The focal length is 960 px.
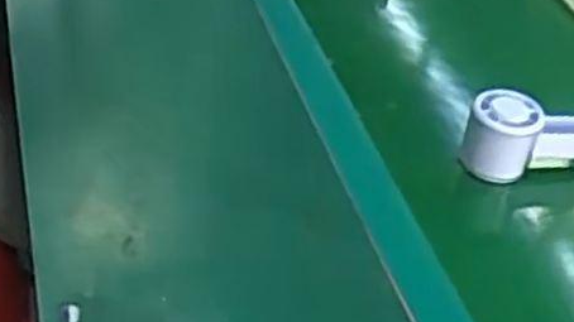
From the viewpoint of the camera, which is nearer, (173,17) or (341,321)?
(341,321)

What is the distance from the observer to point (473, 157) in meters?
0.82

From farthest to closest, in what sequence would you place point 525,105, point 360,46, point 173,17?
point 360,46 > point 173,17 > point 525,105

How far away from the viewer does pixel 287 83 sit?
857mm

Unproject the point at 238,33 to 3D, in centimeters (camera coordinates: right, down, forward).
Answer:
(-4.6, -12.0, 89.3)

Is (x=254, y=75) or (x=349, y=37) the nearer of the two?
(x=254, y=75)

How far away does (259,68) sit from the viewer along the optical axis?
0.87 metres

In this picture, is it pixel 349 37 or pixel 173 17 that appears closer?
pixel 173 17

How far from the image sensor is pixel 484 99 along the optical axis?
0.81m

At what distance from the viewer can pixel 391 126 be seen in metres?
1.17

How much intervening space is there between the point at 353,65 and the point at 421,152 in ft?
0.44

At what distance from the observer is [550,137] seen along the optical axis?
830mm

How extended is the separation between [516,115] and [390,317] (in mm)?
201

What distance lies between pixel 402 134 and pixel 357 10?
0.528ft

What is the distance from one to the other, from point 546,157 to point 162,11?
15.56 inches

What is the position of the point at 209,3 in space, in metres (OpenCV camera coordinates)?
(-0.075, -0.152, 0.914)

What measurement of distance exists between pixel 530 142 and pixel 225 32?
29.7 centimetres

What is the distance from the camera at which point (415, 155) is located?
1173mm

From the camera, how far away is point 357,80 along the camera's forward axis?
3.849 ft

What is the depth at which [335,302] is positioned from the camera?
847mm

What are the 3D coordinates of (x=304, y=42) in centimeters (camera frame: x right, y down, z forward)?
(1.7, -11.9, 95.5)

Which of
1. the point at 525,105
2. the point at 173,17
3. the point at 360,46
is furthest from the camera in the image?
the point at 360,46

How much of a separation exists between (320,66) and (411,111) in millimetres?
244
